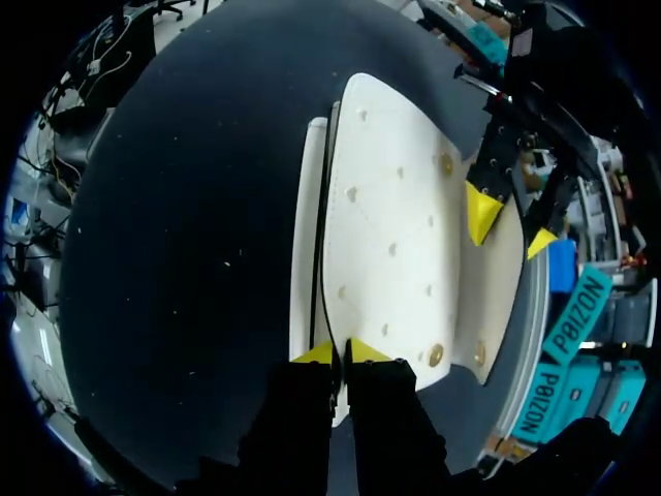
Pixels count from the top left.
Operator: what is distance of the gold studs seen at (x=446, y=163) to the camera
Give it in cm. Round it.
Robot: Its depth is about 17 cm.
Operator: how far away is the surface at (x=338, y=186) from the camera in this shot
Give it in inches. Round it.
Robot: 4 in or so.
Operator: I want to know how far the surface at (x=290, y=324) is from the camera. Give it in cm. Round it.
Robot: Approximately 13 cm.
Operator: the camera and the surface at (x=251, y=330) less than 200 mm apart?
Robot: yes
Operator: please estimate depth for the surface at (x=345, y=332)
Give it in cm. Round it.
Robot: 11 cm from the camera.
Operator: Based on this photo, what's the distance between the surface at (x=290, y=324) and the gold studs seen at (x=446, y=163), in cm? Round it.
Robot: About 18 cm apart.
